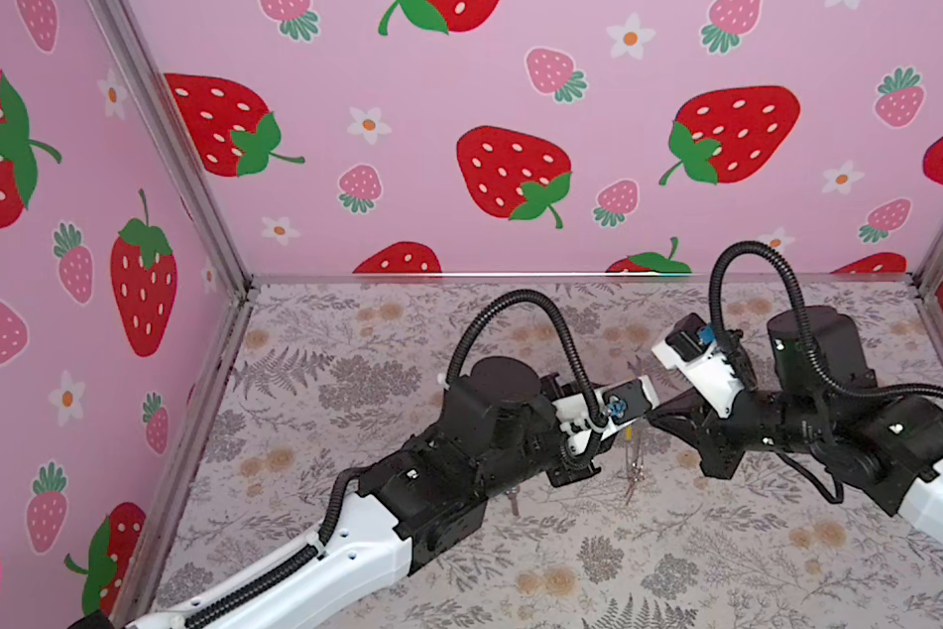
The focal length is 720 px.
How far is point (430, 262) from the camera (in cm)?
126.8
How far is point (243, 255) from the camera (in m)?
1.249
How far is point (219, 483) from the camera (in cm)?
99.8
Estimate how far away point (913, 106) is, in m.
1.035
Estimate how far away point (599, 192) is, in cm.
115.4
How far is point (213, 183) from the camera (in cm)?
111.2
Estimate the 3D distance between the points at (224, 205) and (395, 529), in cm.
82.8
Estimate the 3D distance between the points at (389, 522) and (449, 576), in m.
0.419
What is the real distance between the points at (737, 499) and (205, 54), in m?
0.931
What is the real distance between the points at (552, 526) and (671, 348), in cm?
40.0
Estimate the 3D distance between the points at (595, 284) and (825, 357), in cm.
69.1
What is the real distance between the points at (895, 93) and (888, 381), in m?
0.422
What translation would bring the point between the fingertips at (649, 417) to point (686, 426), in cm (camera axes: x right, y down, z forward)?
3.4, 0.7, -2.0
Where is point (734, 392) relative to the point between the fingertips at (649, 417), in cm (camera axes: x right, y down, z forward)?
6.6, -3.1, -8.2
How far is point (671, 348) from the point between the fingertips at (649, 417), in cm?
11.9
